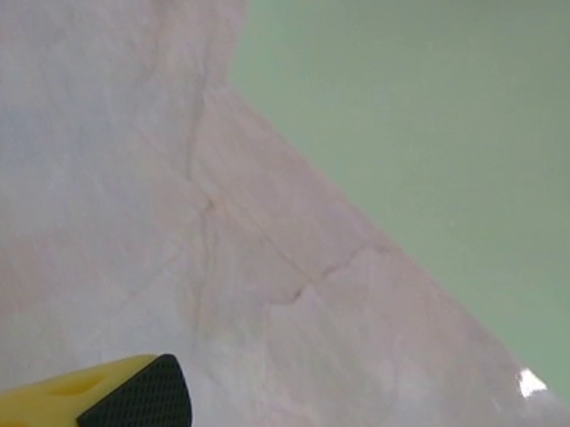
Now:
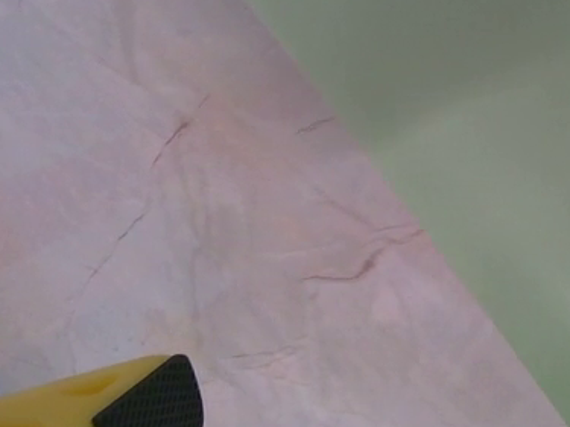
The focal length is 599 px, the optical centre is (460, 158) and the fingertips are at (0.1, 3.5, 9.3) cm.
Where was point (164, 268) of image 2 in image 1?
[181, 293]
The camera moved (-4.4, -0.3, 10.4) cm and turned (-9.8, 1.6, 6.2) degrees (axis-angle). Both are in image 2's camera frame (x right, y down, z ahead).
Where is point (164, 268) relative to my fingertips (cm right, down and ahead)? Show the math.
In image 1: (181, 293)
Lens distortion: small
Corrected for the turn = (181, 293) rotated by (9.8, -1.6, -6.2) degrees = (179, 219)
Disparity in y = 219 - 268 = -49 px
Pixels from centre = 219 - 158 = 61 px
Depth = (focal length * move down - pixels from centre * move ahead) / disparity = (599 * (-0.3) - 61 * 10.4) / (-49) = (-179.7 - 634.4) / (-49) = -814.1 / (-49) = 16.6 cm
Right of the camera = (x - centre x) * depth / focal length = (164 - 460) * 16.6 / 599 = -8.2 cm
Down from the camera = (y - centre y) * depth / focal length = (268 - 158) * 16.6 / 599 = 3.0 cm
From the fingertips = (right, down, depth) - fingertips = (-8.2, 3.0, 16.6) - (0.1, 3.5, 9.3) = (-8.3, -0.5, 7.3) cm
Between the fingers? no
